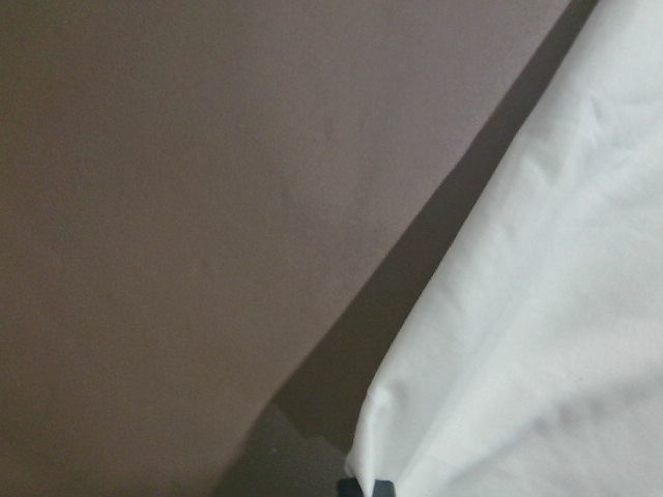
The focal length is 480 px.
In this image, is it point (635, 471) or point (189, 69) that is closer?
point (189, 69)

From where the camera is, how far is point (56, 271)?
0.17 m

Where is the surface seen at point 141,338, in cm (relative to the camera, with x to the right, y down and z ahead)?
(-6.8, 3.1, 17.3)

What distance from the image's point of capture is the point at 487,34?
0.625ft

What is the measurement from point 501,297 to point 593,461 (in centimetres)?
8.2

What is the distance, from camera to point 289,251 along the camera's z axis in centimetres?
18.1

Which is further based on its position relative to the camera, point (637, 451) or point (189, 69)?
point (637, 451)

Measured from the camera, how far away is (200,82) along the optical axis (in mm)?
174

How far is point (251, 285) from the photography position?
0.587 ft

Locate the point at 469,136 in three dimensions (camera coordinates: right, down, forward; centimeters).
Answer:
(5.4, -4.6, 19.1)

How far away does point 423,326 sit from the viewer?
0.552ft

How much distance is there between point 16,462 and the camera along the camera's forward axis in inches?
6.60

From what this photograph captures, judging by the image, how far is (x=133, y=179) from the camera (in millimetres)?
171

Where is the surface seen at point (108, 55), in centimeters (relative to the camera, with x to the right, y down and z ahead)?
(-7.8, -6.9, 16.9)

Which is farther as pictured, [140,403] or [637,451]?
[637,451]

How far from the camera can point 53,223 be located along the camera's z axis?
0.17 meters

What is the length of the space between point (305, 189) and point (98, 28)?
9.1 centimetres

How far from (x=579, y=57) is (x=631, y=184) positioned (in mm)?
56

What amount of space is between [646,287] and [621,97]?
7.8cm

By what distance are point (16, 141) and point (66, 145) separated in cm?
1.6

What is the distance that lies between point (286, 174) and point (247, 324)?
0.06 meters
